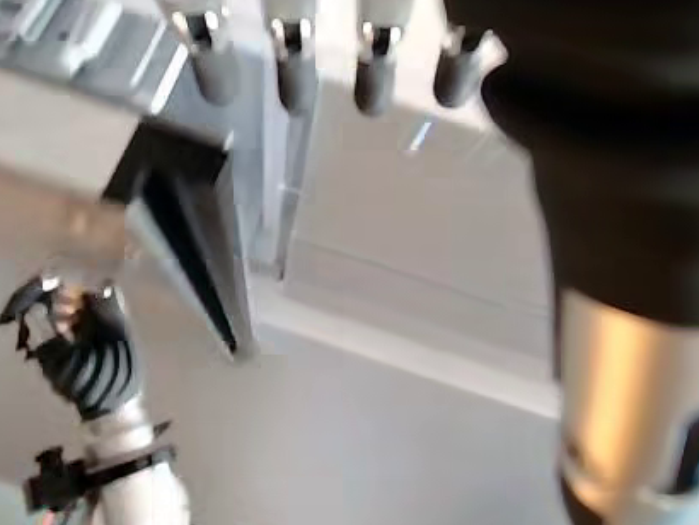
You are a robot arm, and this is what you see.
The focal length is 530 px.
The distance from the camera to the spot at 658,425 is 76 millimeters.
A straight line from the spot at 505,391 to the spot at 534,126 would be 999 millimeters long.
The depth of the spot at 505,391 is 991 millimeters.
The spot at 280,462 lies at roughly 905 millimeters from the camera.
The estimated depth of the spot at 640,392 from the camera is 74 millimeters.
